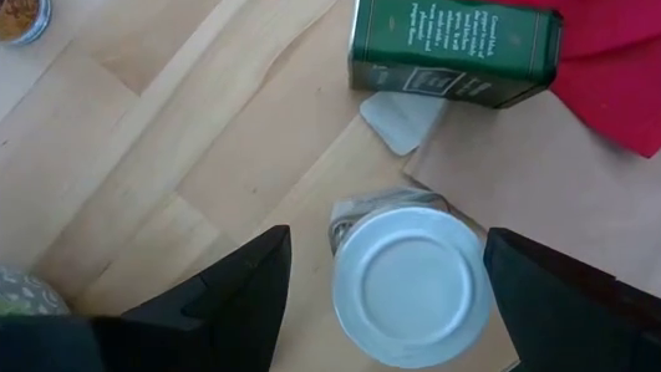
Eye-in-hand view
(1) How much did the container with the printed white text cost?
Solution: I can't tell from the photo what that container cost.
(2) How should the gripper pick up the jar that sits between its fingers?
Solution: Keep the fingers on opposite sides of the jar, close them gently until it's held firmly, then lift it straight up and keep it upright.
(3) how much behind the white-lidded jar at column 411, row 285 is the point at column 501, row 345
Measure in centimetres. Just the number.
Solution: 11
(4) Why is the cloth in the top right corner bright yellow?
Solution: The cloth in the top right corner is actually red, not yellow.
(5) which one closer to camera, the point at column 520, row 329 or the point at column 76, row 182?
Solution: point at column 520, row 329
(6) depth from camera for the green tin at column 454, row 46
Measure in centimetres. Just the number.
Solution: 16
